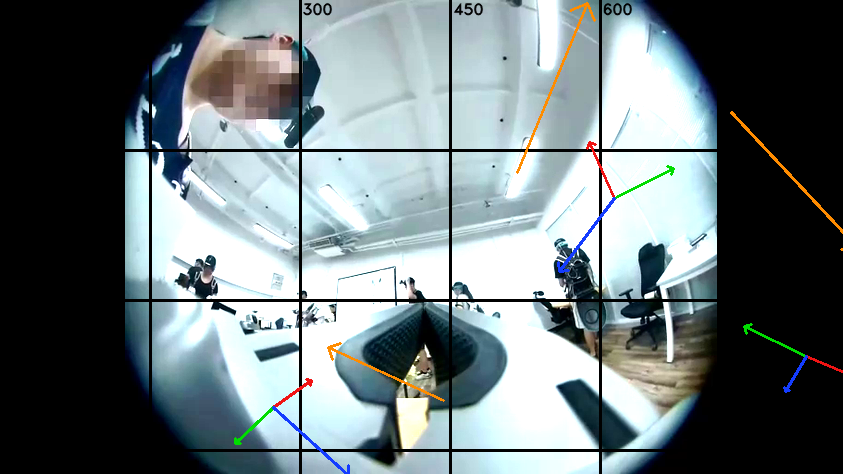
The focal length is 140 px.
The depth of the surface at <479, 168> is 299 cm.
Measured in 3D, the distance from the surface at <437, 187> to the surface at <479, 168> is 112 cm.
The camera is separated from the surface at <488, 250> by 341 cm.
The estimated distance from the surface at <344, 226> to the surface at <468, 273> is 365 cm.
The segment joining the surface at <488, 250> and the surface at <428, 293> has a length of 184 cm.
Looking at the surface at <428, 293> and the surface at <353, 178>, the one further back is the surface at <428, 293>.
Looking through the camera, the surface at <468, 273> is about 326 cm away.
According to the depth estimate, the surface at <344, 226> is 378 cm from the camera.
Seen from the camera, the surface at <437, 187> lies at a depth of 339 cm.
